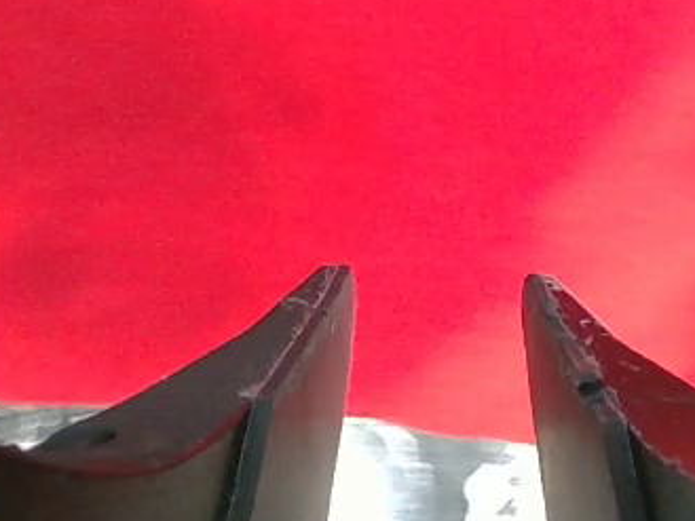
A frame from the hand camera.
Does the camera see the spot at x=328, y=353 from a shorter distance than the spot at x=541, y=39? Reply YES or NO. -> YES
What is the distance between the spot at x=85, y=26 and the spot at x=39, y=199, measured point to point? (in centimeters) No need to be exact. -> Roughly 4 centimeters in a straight line.
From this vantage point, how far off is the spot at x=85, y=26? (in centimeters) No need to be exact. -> 17 centimeters or so.
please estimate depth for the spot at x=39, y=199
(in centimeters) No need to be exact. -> It's roughly 19 centimeters from the lens.
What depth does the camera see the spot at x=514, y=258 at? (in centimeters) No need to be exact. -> About 24 centimeters from the camera.
